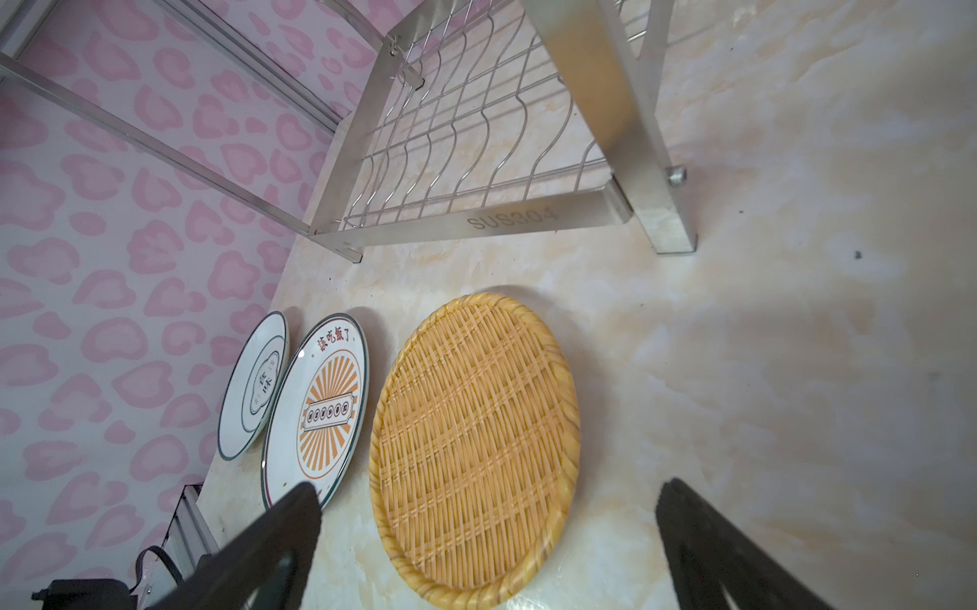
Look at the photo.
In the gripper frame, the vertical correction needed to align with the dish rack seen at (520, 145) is 7.2 centimeters up.
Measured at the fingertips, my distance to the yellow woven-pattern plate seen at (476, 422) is 14.0 centimeters.
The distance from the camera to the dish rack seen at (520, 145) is 31.3 centimeters.
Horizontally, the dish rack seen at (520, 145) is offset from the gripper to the right.
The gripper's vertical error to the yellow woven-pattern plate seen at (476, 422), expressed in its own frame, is 8.3 centimeters down.
